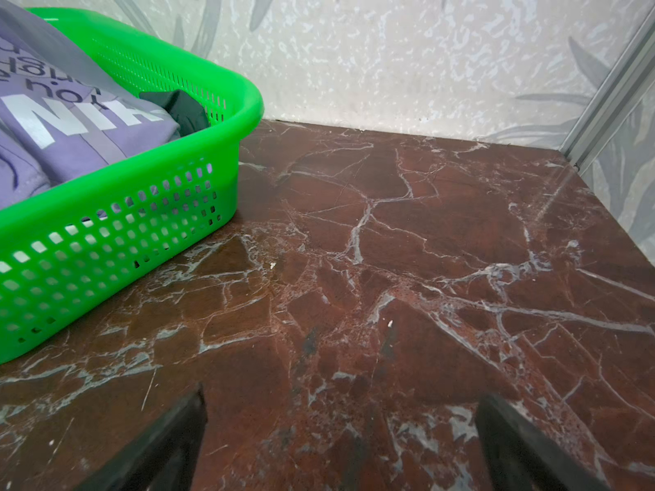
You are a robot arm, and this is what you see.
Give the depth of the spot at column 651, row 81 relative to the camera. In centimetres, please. 31.1
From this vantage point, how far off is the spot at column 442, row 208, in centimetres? 28.4
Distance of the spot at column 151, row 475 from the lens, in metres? 0.070
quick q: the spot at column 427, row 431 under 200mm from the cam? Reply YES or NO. YES.
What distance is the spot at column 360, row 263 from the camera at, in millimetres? 233
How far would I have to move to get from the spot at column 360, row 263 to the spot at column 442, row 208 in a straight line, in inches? 4.6
